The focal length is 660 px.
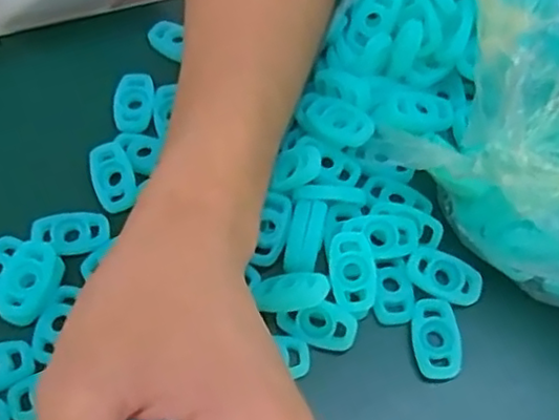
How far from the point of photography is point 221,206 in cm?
23.5

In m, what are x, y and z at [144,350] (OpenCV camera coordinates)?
(-0.039, 0.040, 0.190)

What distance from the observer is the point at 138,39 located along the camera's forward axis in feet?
1.289

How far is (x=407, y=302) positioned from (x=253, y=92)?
4.17 inches

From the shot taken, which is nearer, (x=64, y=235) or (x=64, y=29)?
(x=64, y=235)

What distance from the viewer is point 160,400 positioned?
192mm

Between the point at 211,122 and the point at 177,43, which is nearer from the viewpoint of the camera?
the point at 211,122

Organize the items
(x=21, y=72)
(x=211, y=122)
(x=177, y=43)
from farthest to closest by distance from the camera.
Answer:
(x=21, y=72), (x=177, y=43), (x=211, y=122)

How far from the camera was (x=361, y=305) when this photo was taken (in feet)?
0.875

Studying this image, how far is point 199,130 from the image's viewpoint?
24.0 centimetres

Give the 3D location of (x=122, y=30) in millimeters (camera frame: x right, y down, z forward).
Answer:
(-93, -106, 392)

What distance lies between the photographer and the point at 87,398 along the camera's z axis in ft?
0.618

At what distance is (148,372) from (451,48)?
20.3 centimetres

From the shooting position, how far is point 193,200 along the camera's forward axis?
0.228 meters

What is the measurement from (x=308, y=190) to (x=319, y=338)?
63 millimetres

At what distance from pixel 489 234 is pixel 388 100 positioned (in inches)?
2.95

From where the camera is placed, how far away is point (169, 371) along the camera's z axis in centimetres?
18.8

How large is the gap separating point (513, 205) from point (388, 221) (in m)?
0.053

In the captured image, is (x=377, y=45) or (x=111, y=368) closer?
(x=111, y=368)

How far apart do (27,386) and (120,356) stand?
0.272 feet

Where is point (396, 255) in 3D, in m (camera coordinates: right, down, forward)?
(0.049, 0.019, 0.279)

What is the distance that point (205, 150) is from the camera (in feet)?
0.781

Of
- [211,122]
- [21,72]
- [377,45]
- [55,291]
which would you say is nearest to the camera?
[211,122]
